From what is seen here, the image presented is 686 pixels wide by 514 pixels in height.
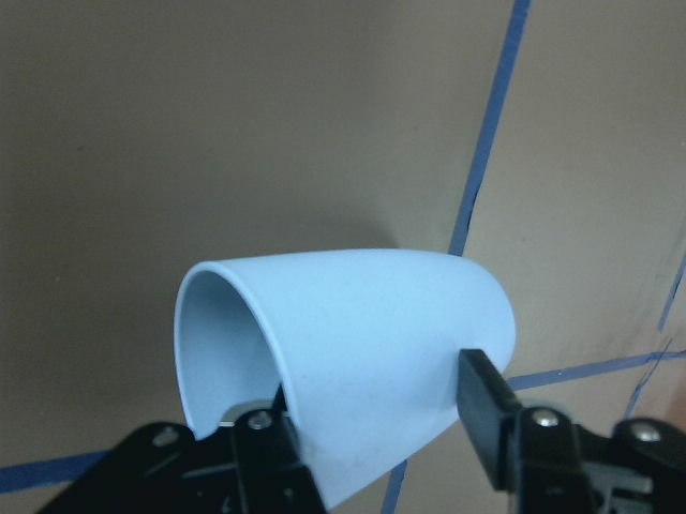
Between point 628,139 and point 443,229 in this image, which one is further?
point 628,139

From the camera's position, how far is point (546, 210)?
0.27 meters

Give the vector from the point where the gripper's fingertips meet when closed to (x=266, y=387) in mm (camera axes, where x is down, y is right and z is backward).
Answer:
(10, -43, -26)

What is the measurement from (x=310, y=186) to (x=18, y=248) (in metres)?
0.09

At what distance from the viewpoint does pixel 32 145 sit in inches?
5.41

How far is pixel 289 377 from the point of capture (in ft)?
0.38

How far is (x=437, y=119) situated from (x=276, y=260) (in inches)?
4.09

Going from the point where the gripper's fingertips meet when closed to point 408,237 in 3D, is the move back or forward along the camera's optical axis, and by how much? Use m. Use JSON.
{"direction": "forward", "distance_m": 0.062}

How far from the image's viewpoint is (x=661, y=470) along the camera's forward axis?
92mm

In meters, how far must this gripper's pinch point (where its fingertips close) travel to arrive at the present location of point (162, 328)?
0.08

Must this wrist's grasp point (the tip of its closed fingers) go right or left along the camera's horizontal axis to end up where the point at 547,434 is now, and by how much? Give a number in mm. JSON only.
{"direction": "right", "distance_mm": 29}

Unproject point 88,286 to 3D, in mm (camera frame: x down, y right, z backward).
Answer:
(10, -82, -157)

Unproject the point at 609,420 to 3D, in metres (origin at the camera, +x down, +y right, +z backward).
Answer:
(0.129, 0.202, -0.392)

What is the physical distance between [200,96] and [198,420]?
107mm

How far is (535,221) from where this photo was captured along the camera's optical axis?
264 millimetres

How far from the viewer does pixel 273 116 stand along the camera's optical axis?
171 millimetres

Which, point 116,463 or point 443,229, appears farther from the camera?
point 443,229

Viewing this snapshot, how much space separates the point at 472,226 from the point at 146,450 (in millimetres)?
180

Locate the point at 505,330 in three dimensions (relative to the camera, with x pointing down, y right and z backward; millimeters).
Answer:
(27, 55, -178)

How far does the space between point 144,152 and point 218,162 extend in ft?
0.08

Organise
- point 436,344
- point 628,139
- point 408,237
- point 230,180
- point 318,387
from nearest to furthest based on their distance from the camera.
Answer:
point 318,387 < point 436,344 < point 230,180 < point 408,237 < point 628,139

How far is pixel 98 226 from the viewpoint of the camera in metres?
0.15

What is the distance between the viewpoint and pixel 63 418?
0.17 m

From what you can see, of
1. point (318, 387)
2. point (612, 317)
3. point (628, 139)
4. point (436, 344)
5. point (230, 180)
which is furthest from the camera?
point (612, 317)

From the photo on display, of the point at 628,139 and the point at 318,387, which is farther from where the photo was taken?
the point at 628,139

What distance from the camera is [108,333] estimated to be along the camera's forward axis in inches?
6.49

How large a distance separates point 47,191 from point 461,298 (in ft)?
0.42
